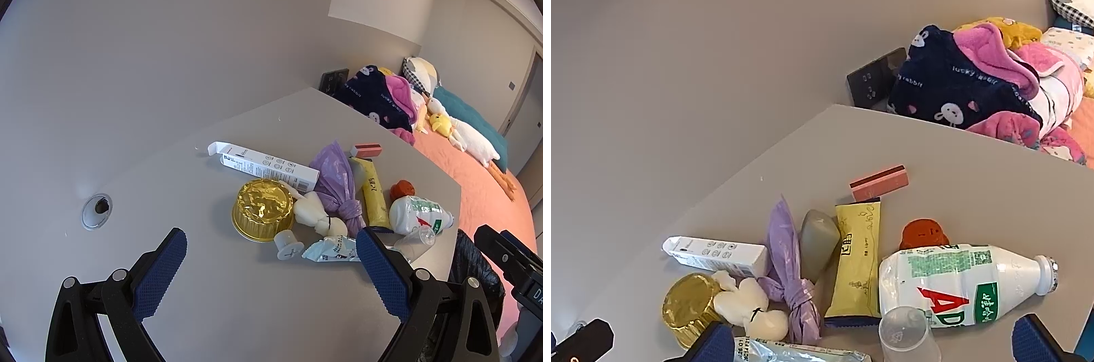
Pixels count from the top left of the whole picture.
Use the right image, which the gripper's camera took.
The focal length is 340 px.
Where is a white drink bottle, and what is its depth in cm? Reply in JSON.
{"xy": [955, 285], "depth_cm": 23.9}
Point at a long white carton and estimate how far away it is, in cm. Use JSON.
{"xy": [715, 253], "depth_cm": 32.9}
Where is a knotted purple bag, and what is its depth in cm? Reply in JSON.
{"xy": [790, 263], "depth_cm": 29.1}
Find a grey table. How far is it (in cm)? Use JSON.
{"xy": [983, 197], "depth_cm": 34.4}
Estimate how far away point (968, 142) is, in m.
0.417
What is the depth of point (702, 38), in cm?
36.7
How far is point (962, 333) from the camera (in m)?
0.248
